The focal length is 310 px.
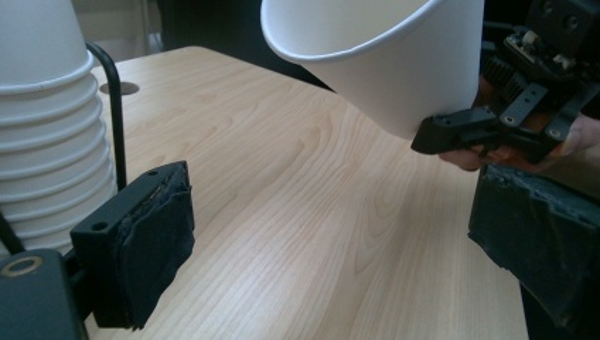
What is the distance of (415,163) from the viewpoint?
401 mm

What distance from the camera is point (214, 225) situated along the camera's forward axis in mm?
257

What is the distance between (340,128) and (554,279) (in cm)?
39.1

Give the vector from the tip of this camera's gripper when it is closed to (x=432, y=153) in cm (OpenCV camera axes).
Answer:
(6.2, -1.6, 5.3)

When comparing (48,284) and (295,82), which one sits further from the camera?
(295,82)

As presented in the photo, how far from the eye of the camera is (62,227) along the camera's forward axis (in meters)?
0.18

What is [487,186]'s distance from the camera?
0.08 meters

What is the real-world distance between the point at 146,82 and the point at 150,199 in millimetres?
448

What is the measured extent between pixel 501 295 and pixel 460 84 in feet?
0.65

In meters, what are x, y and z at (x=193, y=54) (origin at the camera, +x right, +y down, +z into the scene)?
(-0.205, -0.222, 0.587)

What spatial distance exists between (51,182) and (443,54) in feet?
0.67

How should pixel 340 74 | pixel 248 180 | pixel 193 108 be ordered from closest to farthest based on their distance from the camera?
pixel 340 74, pixel 248 180, pixel 193 108

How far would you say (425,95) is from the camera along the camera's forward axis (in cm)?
14.2

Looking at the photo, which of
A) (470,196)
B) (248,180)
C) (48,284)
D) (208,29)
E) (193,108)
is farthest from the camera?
(208,29)

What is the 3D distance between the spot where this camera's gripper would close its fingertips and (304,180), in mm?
217

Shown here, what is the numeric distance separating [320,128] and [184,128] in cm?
18.0

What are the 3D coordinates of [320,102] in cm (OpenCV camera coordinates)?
(3.4, -11.1, 50.7)

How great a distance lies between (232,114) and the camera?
1.393 ft

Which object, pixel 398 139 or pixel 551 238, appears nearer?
pixel 551 238

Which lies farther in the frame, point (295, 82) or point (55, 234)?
point (295, 82)

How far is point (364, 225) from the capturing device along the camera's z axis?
0.29 metres

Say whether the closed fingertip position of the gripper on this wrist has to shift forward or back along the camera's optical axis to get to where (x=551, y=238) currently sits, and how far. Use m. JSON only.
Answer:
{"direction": "back", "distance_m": 0.050}

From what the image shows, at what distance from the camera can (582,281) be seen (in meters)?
0.06

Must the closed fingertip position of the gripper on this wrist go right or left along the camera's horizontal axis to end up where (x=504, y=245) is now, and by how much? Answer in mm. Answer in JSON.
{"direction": "right", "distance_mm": 40}

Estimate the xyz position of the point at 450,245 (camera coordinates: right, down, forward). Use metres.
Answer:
(0.141, 0.071, 0.287)

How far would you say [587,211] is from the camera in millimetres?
61
